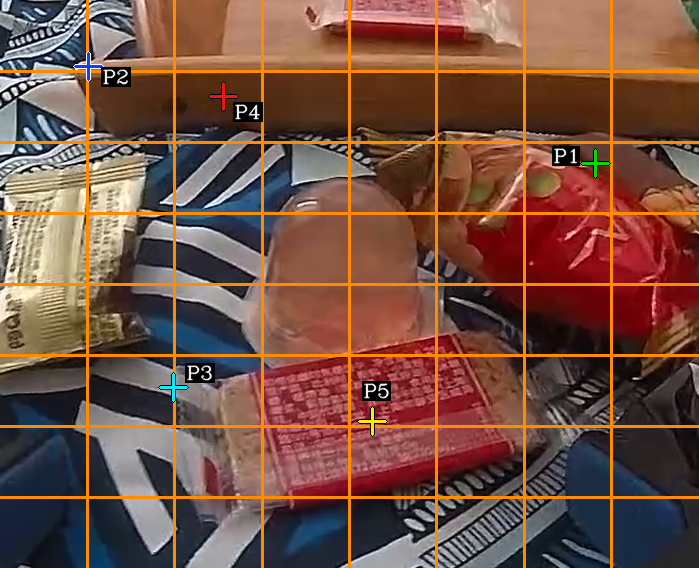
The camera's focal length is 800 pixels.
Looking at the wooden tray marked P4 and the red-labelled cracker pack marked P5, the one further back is the wooden tray.
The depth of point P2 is 9.7 inches.
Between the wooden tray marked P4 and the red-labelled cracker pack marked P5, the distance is 5.2 inches.
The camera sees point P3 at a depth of 7.0 inches.
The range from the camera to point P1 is 8.7 inches.
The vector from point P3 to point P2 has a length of 5.0 inches.
